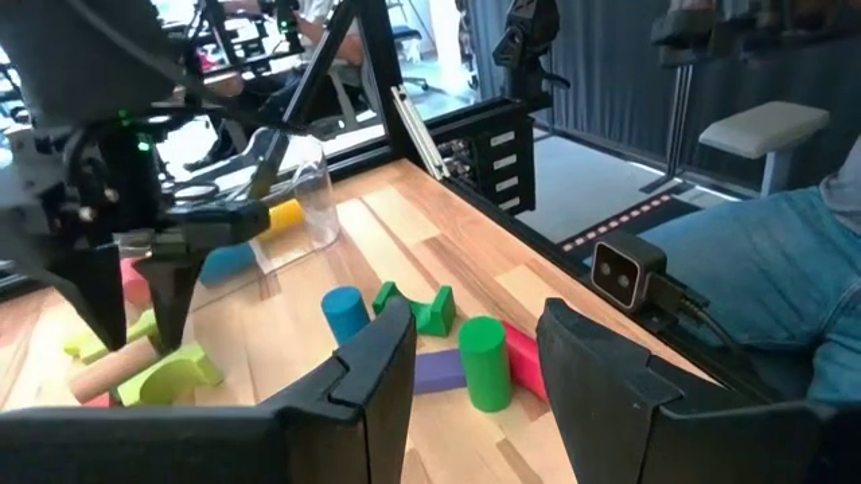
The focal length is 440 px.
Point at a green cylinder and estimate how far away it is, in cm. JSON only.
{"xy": [482, 347], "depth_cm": 25.5}
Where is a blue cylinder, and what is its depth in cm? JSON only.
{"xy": [345, 311], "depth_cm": 30.3}
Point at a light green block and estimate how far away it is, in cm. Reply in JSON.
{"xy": [183, 370], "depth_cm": 33.8}
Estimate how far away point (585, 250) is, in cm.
171.0
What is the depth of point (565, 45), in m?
2.332
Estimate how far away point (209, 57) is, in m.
1.714
